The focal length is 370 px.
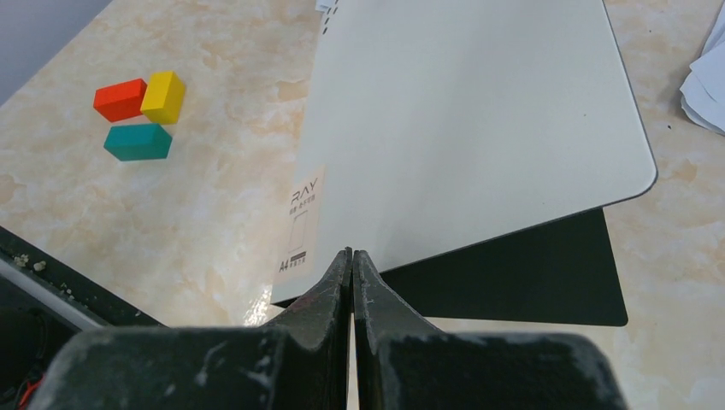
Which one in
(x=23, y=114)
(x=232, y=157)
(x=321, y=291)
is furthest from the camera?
(x=23, y=114)

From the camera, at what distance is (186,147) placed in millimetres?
363

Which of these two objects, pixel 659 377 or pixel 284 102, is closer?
pixel 659 377

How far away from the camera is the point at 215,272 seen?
11.78 inches

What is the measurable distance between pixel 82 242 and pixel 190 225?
0.338 feet

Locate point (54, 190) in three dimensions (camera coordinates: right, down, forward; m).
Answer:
(-0.304, -0.016, 0.360)

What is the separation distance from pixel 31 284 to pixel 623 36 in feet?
1.931

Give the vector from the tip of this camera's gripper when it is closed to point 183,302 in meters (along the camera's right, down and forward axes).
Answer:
(-0.138, 0.055, 0.142)

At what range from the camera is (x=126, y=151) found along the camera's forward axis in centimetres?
34.9

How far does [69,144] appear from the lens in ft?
1.265

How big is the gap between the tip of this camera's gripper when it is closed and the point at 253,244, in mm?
179

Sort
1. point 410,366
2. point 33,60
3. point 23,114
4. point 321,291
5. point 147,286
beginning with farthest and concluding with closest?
point 33,60 > point 23,114 > point 147,286 > point 321,291 > point 410,366

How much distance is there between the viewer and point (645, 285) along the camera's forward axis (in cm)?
25.2

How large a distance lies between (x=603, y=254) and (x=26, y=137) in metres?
0.568

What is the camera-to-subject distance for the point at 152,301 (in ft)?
0.967

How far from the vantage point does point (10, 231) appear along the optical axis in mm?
345

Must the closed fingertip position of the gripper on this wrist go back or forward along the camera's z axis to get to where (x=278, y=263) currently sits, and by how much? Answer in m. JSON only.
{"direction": "forward", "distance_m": 0.144}

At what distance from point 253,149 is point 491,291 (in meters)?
0.243

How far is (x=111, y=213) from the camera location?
33.9 cm

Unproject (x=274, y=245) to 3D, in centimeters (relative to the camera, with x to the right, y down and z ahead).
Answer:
(-7.3, 3.1, 30.3)

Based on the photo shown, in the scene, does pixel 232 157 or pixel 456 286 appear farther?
pixel 232 157

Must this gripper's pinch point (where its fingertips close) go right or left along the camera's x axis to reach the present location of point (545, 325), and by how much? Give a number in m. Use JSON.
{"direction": "right", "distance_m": 0.127}

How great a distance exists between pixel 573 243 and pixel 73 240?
42.1 cm

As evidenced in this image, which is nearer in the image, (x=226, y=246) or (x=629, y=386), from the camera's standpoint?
(x=629, y=386)

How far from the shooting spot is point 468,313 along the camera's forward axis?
25.8 cm

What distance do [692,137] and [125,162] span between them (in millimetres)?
508

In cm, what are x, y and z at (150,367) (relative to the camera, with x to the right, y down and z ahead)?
(-1.9, 1.4, 3.2)
